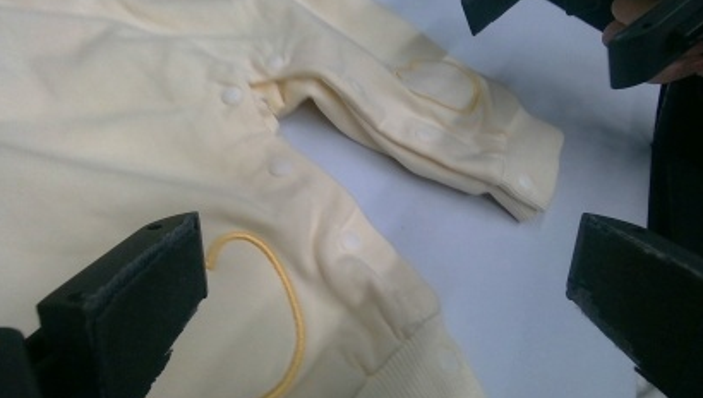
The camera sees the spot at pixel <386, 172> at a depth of 20.5 cm.
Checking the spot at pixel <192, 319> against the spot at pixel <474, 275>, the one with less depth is the spot at pixel <192, 319>.
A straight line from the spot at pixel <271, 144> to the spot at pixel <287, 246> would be 5.1 cm long.
